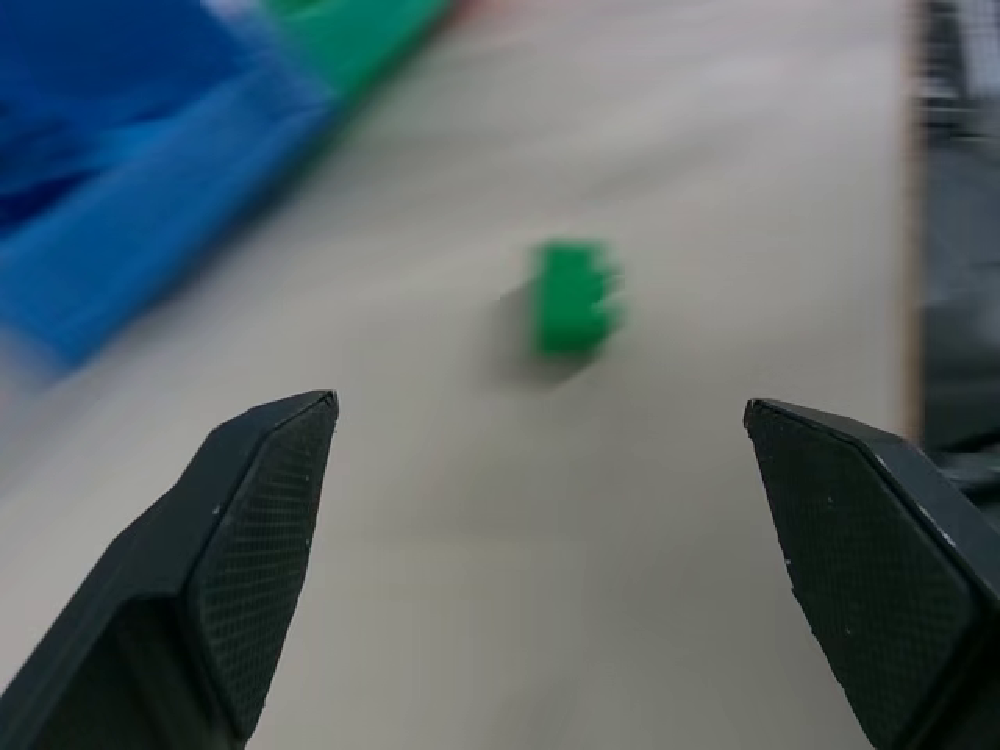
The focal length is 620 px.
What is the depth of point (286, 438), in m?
0.08
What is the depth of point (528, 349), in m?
0.18
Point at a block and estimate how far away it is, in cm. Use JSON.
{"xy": [577, 296], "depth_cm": 17.1}
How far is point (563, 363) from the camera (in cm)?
17.7
